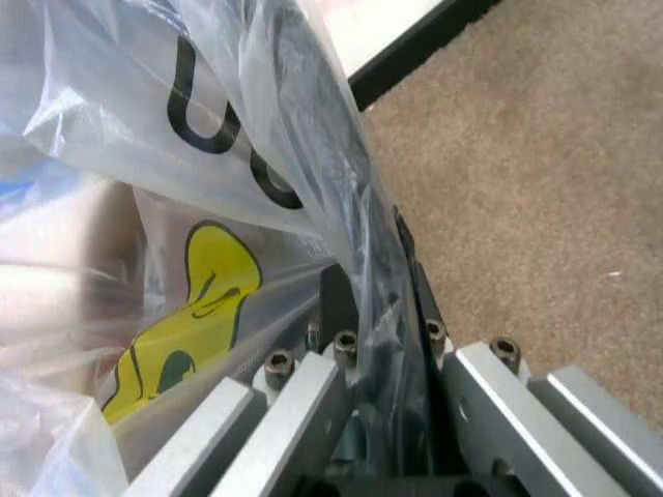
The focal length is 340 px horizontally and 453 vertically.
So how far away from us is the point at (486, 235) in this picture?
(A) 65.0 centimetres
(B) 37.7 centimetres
B
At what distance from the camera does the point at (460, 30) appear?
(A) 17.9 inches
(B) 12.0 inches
A
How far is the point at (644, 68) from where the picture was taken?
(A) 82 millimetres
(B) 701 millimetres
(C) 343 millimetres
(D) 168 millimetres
C
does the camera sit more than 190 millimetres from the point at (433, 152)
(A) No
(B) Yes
B
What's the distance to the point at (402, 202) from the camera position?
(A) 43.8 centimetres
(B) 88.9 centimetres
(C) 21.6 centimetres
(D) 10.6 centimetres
A
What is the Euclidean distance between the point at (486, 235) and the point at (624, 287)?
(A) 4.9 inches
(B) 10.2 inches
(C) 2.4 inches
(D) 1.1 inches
A
